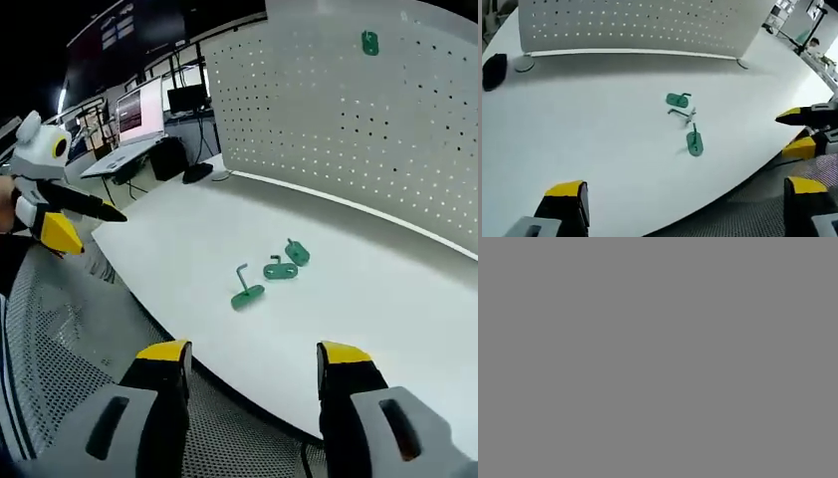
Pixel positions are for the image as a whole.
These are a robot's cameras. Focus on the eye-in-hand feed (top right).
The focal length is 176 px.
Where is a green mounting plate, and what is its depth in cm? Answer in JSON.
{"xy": [677, 98], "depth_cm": 35.2}
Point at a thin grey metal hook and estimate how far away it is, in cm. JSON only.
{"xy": [688, 117], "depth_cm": 32.4}
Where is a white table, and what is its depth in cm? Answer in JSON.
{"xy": [543, 143], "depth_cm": 18.6}
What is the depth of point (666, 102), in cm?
34.3
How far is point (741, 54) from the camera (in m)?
0.65
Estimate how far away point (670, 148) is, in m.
0.27
